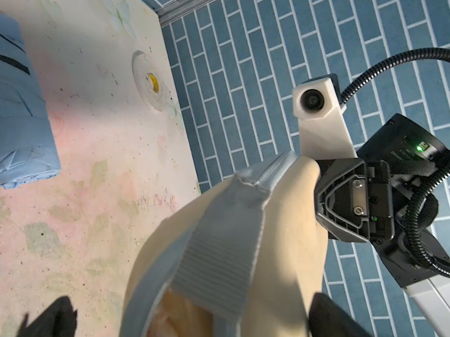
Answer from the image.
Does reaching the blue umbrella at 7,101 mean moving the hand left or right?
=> Left
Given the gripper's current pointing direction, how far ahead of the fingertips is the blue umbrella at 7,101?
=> 16.1 cm
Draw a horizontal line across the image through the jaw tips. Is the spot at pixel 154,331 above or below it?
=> Below
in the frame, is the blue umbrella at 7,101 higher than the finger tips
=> Yes
